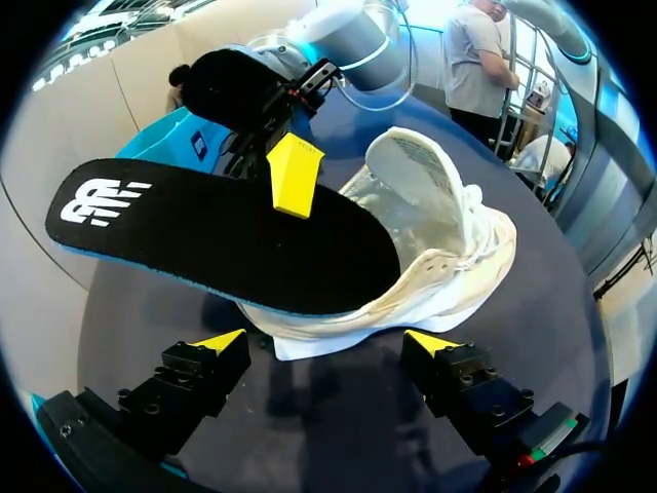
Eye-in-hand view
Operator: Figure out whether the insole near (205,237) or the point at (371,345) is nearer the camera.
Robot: That would be the insole near (205,237).
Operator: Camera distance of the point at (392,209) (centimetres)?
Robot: The point at (392,209) sits about 15.8 cm away.
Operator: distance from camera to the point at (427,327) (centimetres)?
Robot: Around 17.2 cm.
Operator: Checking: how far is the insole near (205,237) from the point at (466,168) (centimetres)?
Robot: Best guess: 42.8 cm.
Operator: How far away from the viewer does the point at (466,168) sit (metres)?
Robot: 0.327 m.
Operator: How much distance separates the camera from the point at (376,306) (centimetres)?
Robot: I'd estimate 11.6 cm.
